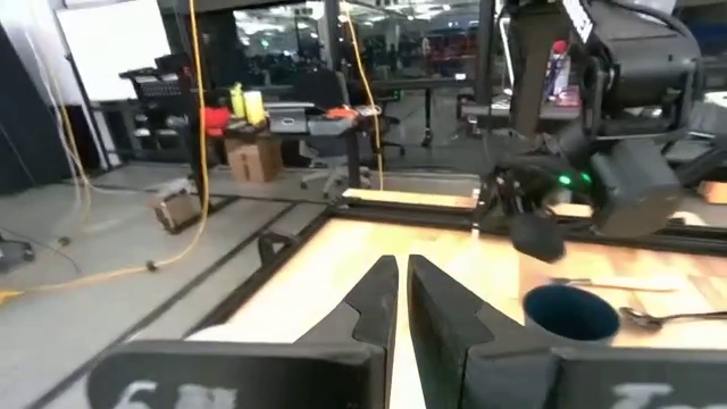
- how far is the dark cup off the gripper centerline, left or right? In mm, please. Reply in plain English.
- Taken left-right from the claw, the dark cup is located 201 millimeters to the right.
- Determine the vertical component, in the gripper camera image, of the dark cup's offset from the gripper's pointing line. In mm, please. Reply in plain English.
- The gripper's vertical error to the dark cup, expressed in its own frame, is 178 millimeters down.
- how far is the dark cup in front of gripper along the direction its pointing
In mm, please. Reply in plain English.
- Counting only the direction the gripper points, the dark cup is ahead of the jaw tips by 224 millimeters.
